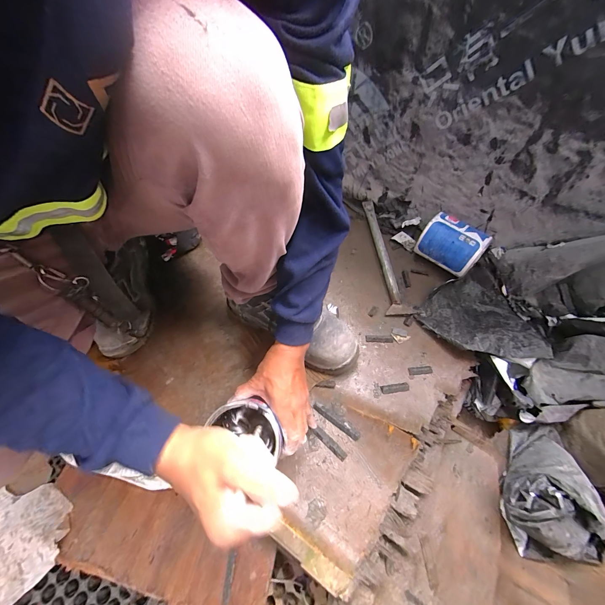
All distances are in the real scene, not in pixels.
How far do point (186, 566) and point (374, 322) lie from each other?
506mm

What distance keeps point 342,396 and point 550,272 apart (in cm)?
45.1

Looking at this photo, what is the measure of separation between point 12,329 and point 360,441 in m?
0.46

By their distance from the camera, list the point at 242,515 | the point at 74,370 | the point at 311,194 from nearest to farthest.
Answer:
1. the point at 242,515
2. the point at 74,370
3. the point at 311,194

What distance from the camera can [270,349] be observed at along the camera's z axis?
39.8cm

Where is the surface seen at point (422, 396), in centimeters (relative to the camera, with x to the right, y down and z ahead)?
(21.9, 17.2, 49.6)

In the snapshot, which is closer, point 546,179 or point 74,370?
point 74,370

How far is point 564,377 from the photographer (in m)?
0.47

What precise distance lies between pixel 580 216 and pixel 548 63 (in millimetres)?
270

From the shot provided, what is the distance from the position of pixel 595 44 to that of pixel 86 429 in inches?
28.71

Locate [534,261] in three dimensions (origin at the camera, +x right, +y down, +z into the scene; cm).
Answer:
(46.0, -8.2, 53.9)

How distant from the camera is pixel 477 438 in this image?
0.49m

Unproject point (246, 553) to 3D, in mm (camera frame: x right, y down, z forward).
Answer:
(-80, 359, 389)

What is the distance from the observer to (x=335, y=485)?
16.67 inches

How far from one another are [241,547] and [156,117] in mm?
516

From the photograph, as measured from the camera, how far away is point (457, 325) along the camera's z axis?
549mm

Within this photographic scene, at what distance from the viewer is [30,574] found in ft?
1.32

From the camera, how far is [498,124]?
1.571 feet

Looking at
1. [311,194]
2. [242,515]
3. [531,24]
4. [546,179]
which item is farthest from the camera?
[546,179]

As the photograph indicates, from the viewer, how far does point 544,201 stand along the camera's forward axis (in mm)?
523

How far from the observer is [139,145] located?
0.18m

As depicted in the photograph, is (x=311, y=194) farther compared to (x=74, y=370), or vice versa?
(x=311, y=194)

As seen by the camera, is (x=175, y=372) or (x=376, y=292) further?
(x=376, y=292)
